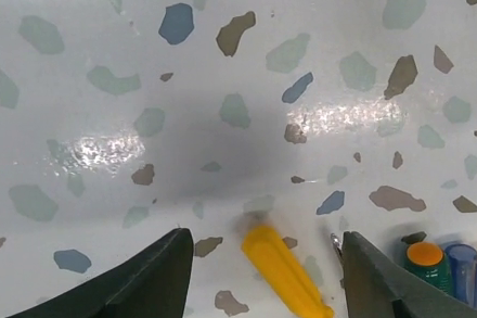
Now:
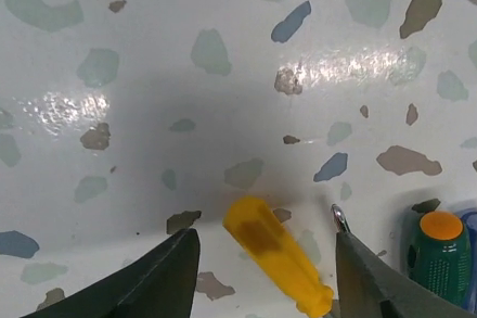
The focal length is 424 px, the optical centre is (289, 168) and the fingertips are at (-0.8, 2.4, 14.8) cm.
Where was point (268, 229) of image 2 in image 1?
[278, 253]
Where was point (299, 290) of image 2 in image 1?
[304, 308]
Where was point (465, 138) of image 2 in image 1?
[445, 180]
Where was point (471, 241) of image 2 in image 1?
[452, 268]
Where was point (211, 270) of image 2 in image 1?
[229, 289]
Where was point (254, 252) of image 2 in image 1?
[266, 273]
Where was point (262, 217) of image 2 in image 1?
[273, 243]
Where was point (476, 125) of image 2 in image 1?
[453, 169]
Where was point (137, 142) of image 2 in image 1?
[174, 180]
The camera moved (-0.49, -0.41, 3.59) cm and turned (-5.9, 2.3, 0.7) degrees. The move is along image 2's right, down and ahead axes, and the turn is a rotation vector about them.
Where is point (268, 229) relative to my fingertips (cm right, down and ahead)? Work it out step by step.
In image 1: (278, 253)
Lens distortion: small
With the camera's turn undone = (278, 253) rotated by (5.9, -2.3, -0.7) degrees = (262, 209)
Disparity in y = 209 - 229 = -20 px
Pixels from centre = 209 - 168 = 41 px
Depth = (focal length · move down - pixels from centre · move ahead) / disparity = (424 · (-0.41) - 41 · 3.59) / (-20) = (-173.84 - 147.19) / (-20) = -321.03 / (-20) = 16.1 cm
Right of the camera = (x - centre x) · depth / focal length = (268 - 289) · 16.1 / 424 = -0.8 cm
Down from the camera = (y - centre y) · depth / focal length = (229 - 168) · 16.1 / 424 = 2.3 cm
Offset = (right, down, depth) - fingertips = (-0.8, 2.3, 16.1) - (-0.8, 2.4, 14.8) = (0.0, -0.1, 1.3) cm
Is that point where the fingertips would close? maybe
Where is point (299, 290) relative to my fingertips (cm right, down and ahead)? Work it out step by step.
In image 1: (304, 308)
Lens distortion: small
With the camera's turn undone = (304, 308) rotated by (5.9, -2.3, -0.7) degrees = (288, 261)
Disparity in y = 261 - 290 = -29 px
Pixels from centre = 261 - 168 = 93 px
Depth = (focal length · move down - pixels from centre · move ahead) / disparity = (424 · (-0.41) - 93 · 3.59) / (-29) = (-173.84 - 333.87) / (-29) = -507.71 / (-29) = 17.5 cm
Right of the camera = (x - centre x) · depth / focal length = (299 - 289) · 17.5 / 424 = 0.4 cm
Down from the camera = (y - centre y) · depth / focal length = (290 - 168) · 17.5 / 424 = 5.0 cm
Offset = (right, down, depth) - fingertips = (0.4, 5.0, 17.5) - (-0.8, 2.4, 14.8) = (1.2, 2.6, 2.7) cm
Is that point where the fingertips would close? no
